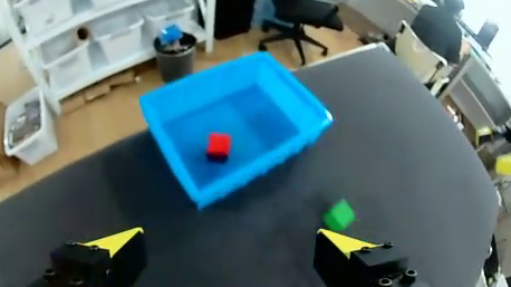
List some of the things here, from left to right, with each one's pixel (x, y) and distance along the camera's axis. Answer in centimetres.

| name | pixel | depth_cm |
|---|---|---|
| white storage bin | [42, 143] | 99.7 |
| white storage bin | [71, 66] | 105.5 |
| white metal shelf | [100, 70] | 119.6 |
| white storage bin | [118, 35] | 110.0 |
| black trash can | [174, 63] | 123.5 |
| red cube | [219, 144] | 32.2 |
| blue plastic bin | [269, 115] | 39.6 |
| green cube | [340, 216] | 28.7 |

